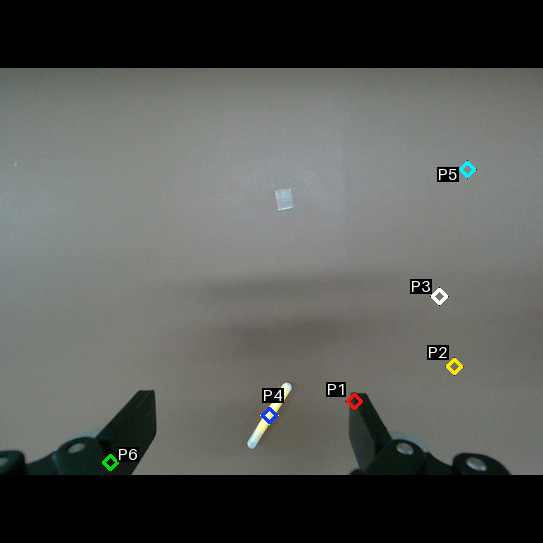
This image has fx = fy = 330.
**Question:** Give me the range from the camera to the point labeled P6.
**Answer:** 11.2cm.

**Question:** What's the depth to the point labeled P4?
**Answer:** 54.5cm.

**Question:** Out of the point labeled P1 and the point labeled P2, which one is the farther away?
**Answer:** The point labeled P2.

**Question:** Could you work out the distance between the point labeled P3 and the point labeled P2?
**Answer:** 12.0cm.

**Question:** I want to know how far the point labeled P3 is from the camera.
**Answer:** 50.7cm.

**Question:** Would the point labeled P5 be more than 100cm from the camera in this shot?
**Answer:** No.

